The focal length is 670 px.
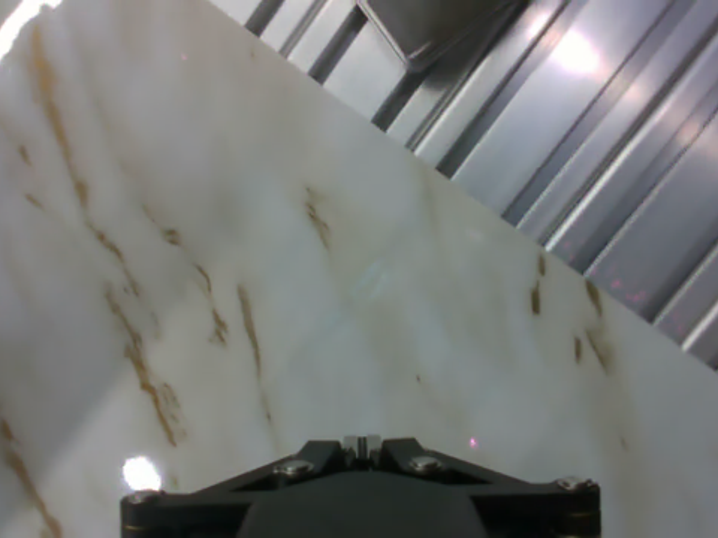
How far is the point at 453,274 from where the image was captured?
332 mm

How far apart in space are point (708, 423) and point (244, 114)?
0.27 metres

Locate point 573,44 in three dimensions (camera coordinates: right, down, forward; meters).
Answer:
(0.102, -0.107, 0.319)

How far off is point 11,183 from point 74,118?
48 millimetres

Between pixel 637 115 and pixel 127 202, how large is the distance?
256 mm

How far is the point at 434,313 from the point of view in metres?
0.33

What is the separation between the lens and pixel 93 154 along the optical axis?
353mm

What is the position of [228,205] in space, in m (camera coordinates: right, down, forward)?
(-0.067, -0.032, 0.345)

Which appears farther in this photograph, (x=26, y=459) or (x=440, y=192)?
(x=26, y=459)

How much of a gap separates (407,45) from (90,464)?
27.0cm

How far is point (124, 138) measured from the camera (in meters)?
0.35

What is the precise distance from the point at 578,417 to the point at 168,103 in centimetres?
25.7

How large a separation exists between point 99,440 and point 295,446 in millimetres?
106

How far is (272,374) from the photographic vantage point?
1.140 feet

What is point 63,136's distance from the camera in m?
0.35

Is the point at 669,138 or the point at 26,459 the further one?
the point at 26,459

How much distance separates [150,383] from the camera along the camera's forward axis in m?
0.36

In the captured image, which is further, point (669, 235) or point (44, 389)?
point (44, 389)

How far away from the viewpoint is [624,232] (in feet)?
1.05

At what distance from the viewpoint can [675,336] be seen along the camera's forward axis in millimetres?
322

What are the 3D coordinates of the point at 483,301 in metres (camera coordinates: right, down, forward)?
(0.061, 0.016, 0.331)
